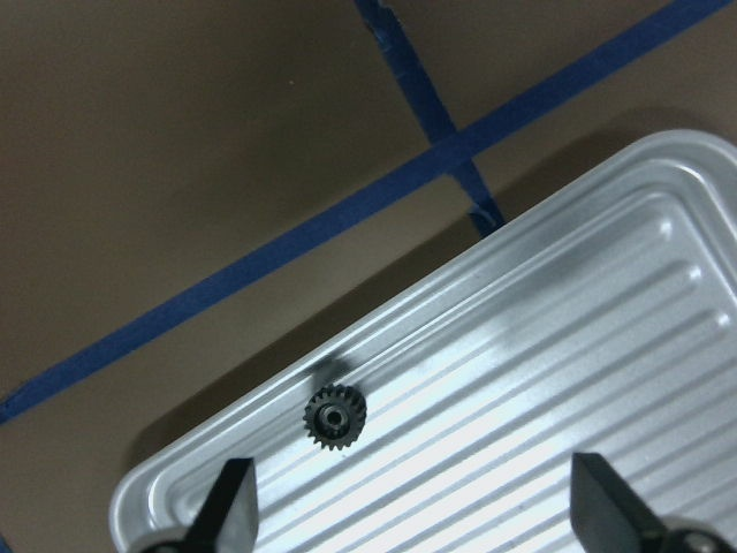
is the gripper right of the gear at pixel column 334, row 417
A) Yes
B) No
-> A
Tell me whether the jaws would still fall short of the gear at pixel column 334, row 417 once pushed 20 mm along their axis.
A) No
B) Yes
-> B
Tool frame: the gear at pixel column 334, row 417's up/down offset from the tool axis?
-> Up by 3 mm.
